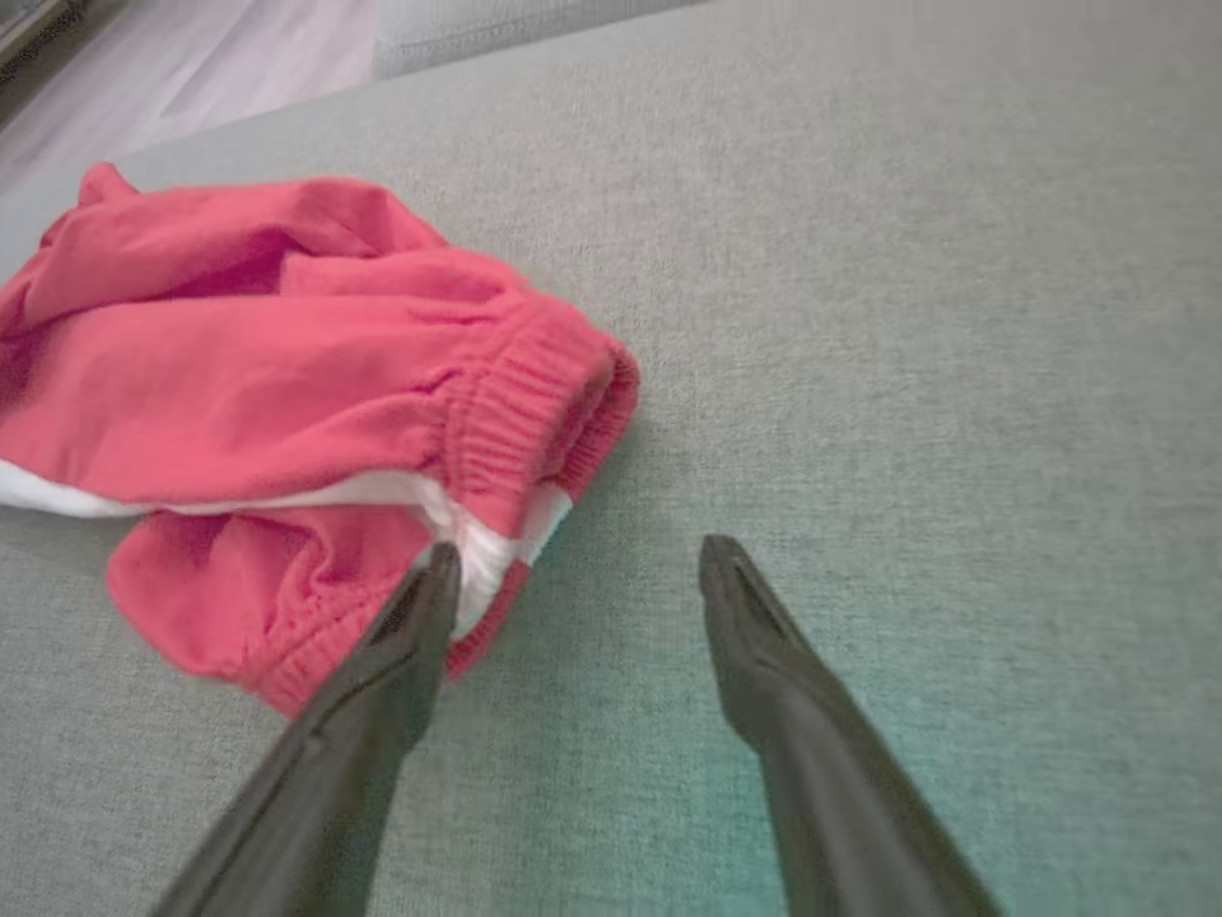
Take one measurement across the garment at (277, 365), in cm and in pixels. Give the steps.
Actual span ≈ 14.0 cm
Endpoints: (122, 611), (388, 191)
Span in pixels = √((388 - 122)² + (611 - 191)²) = 497 px
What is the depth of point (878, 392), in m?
0.161
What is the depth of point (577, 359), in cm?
13.1
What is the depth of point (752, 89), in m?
0.239
